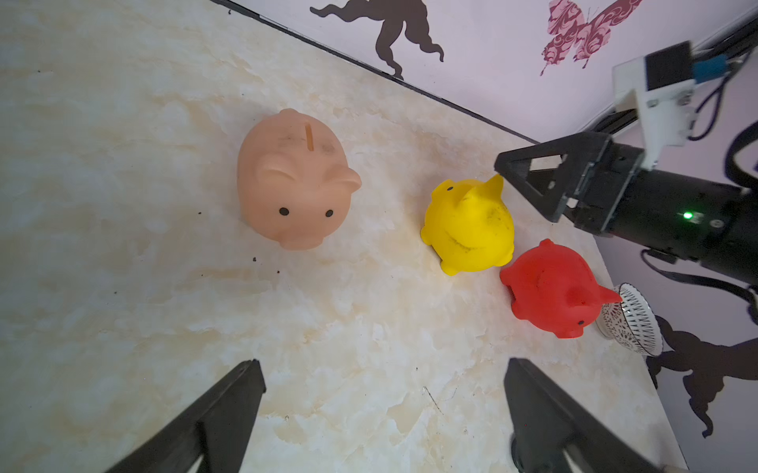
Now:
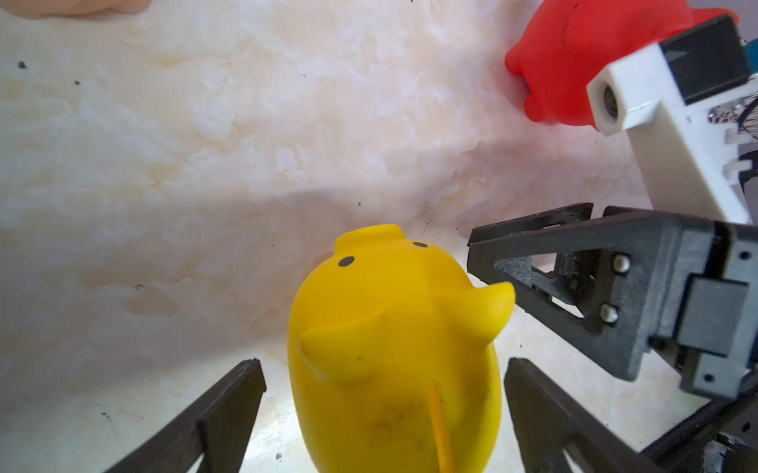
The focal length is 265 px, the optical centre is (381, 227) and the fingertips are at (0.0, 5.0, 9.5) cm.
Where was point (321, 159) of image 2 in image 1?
[397, 334]
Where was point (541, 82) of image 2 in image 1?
[523, 299]
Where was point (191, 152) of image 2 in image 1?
[328, 322]
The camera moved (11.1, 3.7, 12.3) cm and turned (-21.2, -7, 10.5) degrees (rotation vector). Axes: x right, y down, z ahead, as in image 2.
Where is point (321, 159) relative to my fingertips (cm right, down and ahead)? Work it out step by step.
In image 1: (397, 334)
Lens distortion: small
With the camera's turn undone = (397, 334) rotated by (21.2, 7, -10.5) degrees = (437, 225)
Shift in x = 437 - 321 = 116 px
Pixels from centre = 437 - 381 = 56 px
Depth = (focal length * move right - pixels from centre * move ahead) / shift = (265 * 11.1 - 56 * 12.3) / 116 = (2941.5 - 688.8) / 116 = 2252.7 / 116 = 19.4 cm
Right of the camera ~ -4.4 cm
Down from the camera ~ -4.7 cm
Offset = (right, down, depth) - fingertips = (-4.4, -4.7, 19.4) - (0.0, 5.0, 9.5) = (-4.4, -9.7, 9.9) cm
Would the fingertips close on that exact spot? no
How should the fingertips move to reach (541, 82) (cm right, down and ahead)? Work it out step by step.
In image 1: (523, 299)
Lens distortion: small, but non-square pixels can throw off triangulation
Depth ~ 23.2 cm
Right of the camera ~ 14.0 cm
Down from the camera ~ -11.8 cm
Offset = (right, down, depth) - fingertips = (14.0, -11.8, 23.2) - (0.0, 5.0, 9.5) = (14.0, -16.8, 13.7) cm
Would the fingertips close on that exact spot? no
